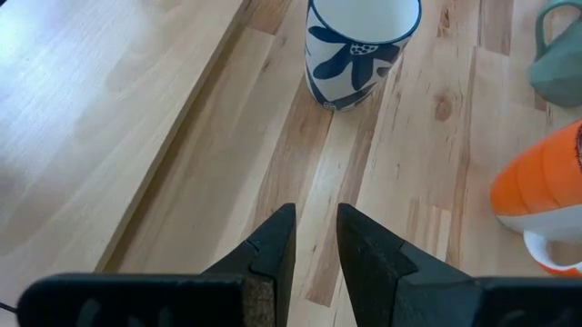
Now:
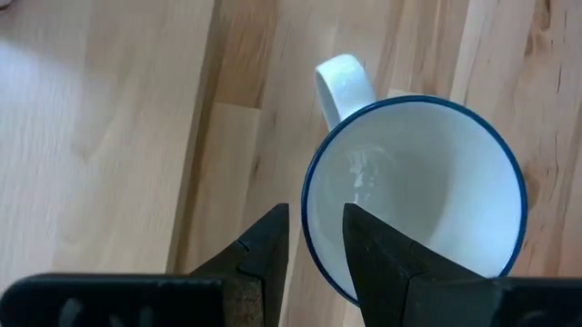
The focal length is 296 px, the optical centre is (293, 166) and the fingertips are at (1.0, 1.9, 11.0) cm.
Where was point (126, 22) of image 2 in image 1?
out of view
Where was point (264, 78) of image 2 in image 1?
[281, 20]
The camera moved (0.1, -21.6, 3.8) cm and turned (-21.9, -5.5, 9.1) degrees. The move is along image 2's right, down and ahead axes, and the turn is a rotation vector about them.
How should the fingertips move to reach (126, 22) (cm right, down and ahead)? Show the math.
Same point in image 1: out of view, so can't triangulate
Depth ≈ 17.2 cm
Right of the camera ≈ -9.8 cm
Down from the camera ≈ -8.5 cm
From the fingertips = (right, down, depth) - fingertips = (-9.8, -8.5, 17.2) - (1.0, 1.9, 11.0) = (-10.8, -10.4, 6.2) cm
Between the fingers? no
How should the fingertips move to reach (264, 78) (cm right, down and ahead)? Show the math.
Same point in image 1: (281, 20)
Lens distortion: small
With the camera's turn undone = (281, 20) rotated by (21.9, 5.5, -9.1) degrees = (269, -160)
Shift in y = -160 - 78 = -238 px
Pixels from centre = -160 - 166 = -326 px
Depth = (focal length · move down - pixels from centre · move ahead) / shift = (296 · (-21.6) - (-326) · 3.8) / (-238) = (-6393.6 - (-1238.8)) / (-238) = -5154.8 / (-238) = 21.7 cm
Right of the camera = (x - centre x) · depth / focal length = (264 - 293) · 21.7 / 296 = -2.1 cm
Down from the camera = (y - centre y) · depth / focal length = (78 - 166) · 21.7 / 296 = -6.5 cm
From the fingertips = (right, down, depth) - fingertips = (-2.1, -6.5, 21.7) - (1.0, 1.9, 11.0) = (-3.1, -8.4, 10.7) cm
Between the fingers? no
